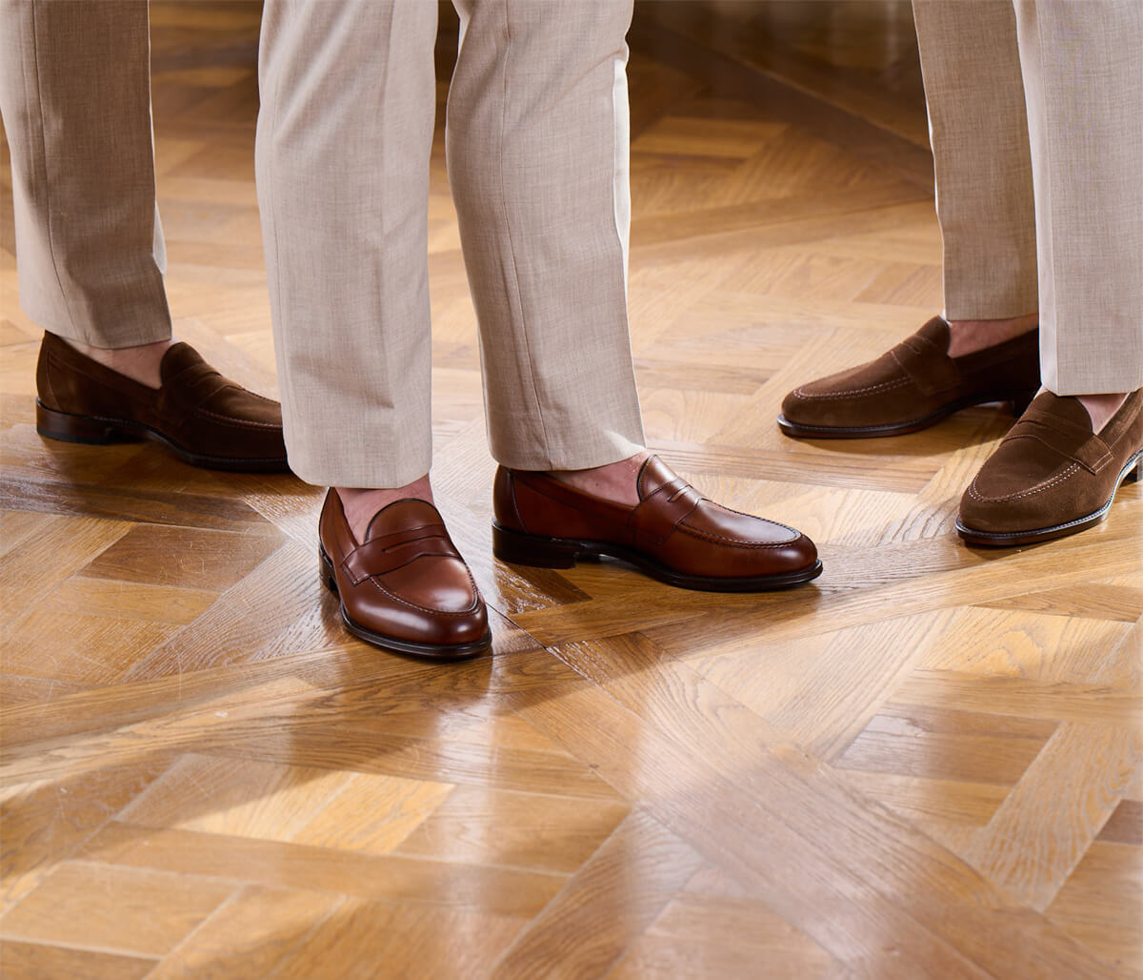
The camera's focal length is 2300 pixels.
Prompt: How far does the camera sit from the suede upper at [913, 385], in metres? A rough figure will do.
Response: 2.20 m

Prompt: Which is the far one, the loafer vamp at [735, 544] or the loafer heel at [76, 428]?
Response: The loafer heel

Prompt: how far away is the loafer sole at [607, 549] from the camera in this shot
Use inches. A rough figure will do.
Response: 77 in

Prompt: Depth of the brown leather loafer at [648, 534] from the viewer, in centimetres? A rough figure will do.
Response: 193 cm

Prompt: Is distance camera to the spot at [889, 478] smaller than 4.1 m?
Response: Yes

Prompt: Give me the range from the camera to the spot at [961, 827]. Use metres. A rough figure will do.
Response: 1.62 m

